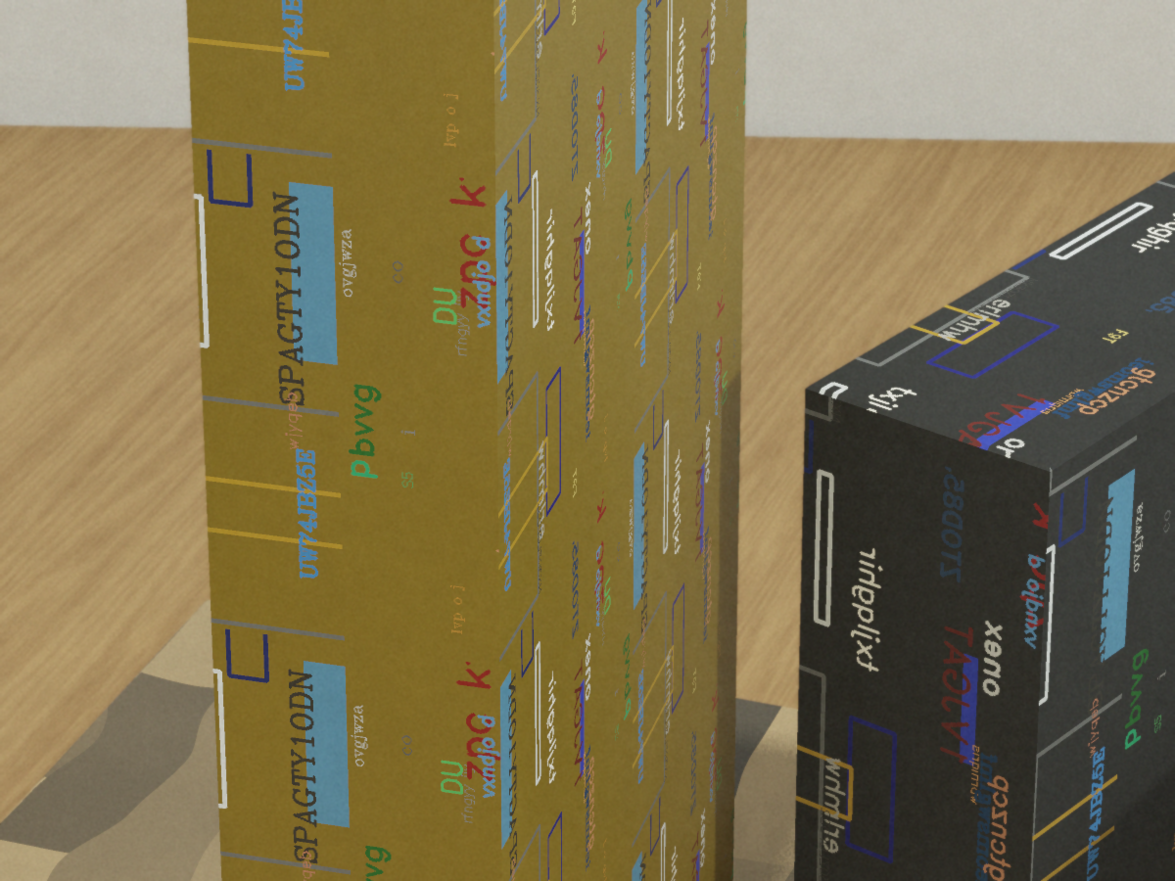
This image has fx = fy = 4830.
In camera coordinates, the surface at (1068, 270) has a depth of 107.3cm.
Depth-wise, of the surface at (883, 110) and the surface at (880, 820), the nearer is the surface at (880, 820).
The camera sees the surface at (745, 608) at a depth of 287.3cm.
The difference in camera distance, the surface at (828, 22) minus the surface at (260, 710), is 256.1cm.
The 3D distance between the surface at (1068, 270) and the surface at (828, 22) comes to 240.7cm.
